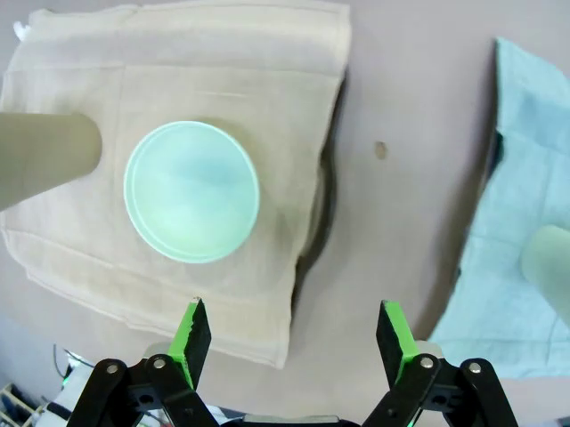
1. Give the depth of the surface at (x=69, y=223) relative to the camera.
32.4 cm.
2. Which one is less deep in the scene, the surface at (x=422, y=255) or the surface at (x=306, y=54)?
The surface at (x=306, y=54).
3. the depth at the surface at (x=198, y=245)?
26.0 cm.
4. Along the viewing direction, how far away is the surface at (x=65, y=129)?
23.8 cm.
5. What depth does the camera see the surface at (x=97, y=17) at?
25.8 cm.
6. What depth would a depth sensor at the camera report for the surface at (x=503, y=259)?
27.6 cm.
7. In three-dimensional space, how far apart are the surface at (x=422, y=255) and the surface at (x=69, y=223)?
39.0 cm.
